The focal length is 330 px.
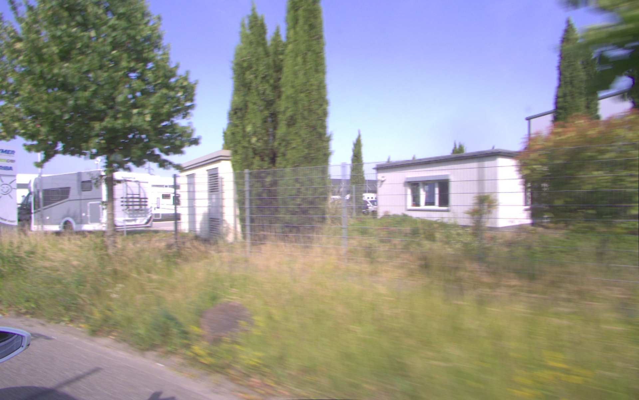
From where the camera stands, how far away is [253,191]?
8.36 m

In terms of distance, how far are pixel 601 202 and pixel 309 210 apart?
5470 mm

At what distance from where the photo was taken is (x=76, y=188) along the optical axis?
38.0 ft

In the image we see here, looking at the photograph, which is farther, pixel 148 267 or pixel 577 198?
pixel 148 267

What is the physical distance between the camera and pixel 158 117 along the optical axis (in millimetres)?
4868

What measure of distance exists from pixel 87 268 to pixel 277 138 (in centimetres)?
482

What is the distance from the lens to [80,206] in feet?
45.4

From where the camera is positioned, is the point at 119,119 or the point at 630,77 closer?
the point at 630,77

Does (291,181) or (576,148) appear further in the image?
(291,181)

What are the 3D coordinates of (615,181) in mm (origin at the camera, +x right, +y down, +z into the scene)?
(4233, -337, 4676)

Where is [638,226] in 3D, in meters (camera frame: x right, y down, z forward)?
(4.43, 0.27, 4.54)

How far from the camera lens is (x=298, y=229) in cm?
817

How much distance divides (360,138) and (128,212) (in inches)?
555

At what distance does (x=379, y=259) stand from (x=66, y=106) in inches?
218

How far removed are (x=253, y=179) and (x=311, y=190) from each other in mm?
1593

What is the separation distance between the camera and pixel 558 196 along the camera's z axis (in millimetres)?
5483

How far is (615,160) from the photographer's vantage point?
181 inches

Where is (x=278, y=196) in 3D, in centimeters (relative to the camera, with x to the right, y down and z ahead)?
(-121, -27, 961)

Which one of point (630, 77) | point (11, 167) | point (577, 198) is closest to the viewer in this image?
point (630, 77)

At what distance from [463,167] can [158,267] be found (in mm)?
11591

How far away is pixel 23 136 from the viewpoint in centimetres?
467

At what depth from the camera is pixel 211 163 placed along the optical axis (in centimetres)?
1049

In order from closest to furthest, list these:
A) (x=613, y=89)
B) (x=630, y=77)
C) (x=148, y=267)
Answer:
(x=630, y=77) < (x=613, y=89) < (x=148, y=267)
